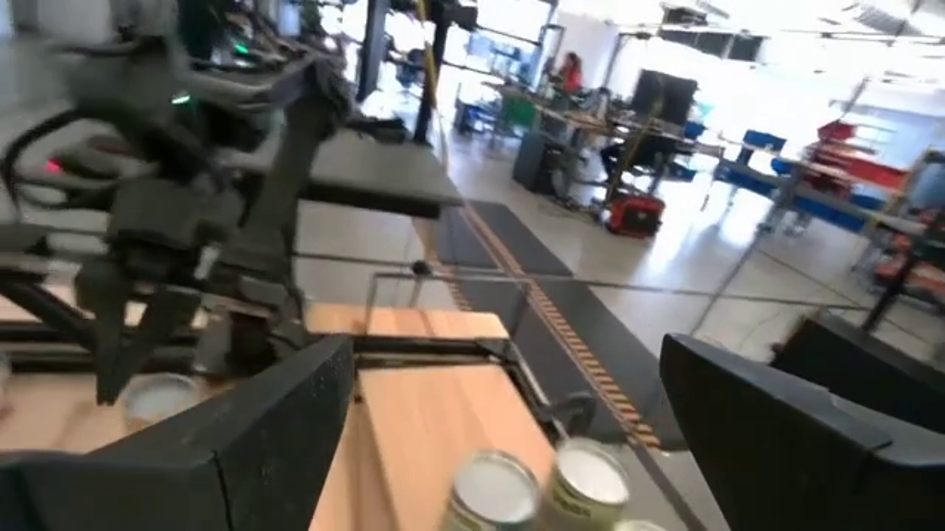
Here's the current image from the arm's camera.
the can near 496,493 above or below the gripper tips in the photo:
below
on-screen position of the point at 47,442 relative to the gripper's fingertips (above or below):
below
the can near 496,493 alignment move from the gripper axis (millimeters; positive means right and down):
10, 230
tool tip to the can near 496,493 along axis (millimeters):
182
